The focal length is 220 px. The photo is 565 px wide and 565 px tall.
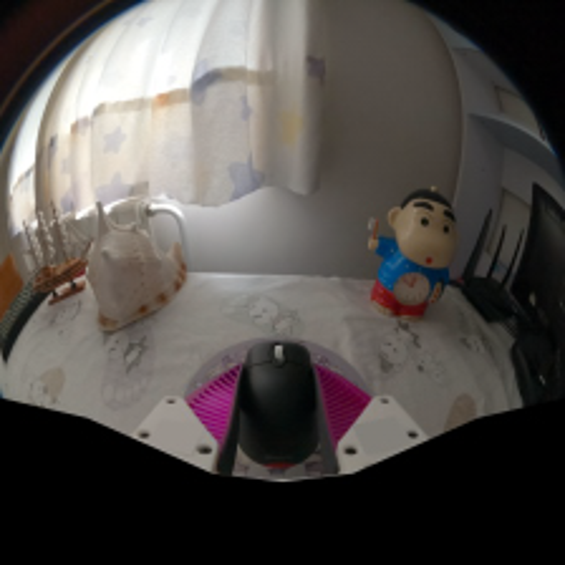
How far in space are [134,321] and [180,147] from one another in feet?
1.279

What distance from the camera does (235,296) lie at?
0.379m

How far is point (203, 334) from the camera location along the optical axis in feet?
0.998

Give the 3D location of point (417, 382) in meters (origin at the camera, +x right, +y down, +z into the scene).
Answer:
(0.193, 0.144, 0.248)

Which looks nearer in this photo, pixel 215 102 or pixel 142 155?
pixel 215 102

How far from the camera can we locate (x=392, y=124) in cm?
41.7

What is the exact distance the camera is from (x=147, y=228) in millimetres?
562

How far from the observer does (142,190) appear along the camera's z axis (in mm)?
523

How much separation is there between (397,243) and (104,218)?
477mm

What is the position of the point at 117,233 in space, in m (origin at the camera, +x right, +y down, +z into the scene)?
(-0.261, -0.076, 0.268)

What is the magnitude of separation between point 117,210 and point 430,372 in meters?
0.829

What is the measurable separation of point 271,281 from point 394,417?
1.170 ft

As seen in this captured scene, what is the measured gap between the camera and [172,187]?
0.466 metres

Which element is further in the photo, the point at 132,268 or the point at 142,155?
the point at 142,155

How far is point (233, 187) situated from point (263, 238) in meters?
0.214

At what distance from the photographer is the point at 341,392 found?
113 millimetres

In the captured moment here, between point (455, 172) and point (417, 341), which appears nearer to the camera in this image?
point (417, 341)

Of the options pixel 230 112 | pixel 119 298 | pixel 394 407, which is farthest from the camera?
pixel 230 112

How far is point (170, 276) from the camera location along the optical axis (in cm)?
36.5

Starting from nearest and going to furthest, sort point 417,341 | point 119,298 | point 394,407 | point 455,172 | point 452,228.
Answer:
point 394,407 → point 452,228 → point 119,298 → point 417,341 → point 455,172

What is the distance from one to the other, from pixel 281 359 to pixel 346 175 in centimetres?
52.9

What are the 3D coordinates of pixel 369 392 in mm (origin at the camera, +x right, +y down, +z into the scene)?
(111, 142, 242)

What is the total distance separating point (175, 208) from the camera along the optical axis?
1.763 feet
